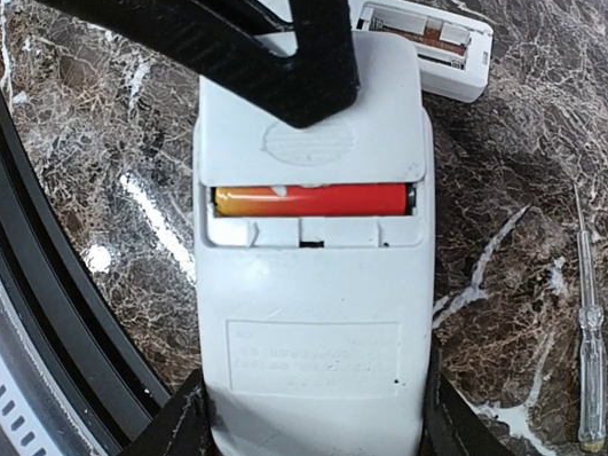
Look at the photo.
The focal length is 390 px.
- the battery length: 1.6 inches
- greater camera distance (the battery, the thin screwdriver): the thin screwdriver
